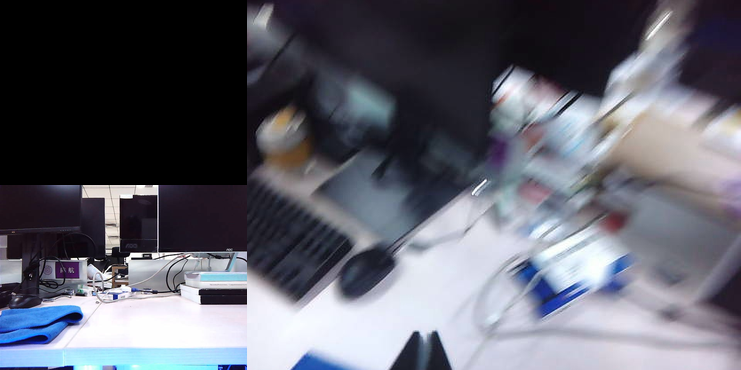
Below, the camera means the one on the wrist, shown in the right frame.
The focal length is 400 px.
Judging by the image, how wide do you think the mouse at pixel <365, 271> is in centimeters? Round it. Don't use digits.

six centimetres

Find the depth of the mouse at pixel <365, 271>. (Unit: centimeters) Round it. Don't use digits.

sixty-six centimetres

Can you estimate how long the mouse at pixel <365, 271> is in centimeters? Round it. Don't use digits.

eleven centimetres

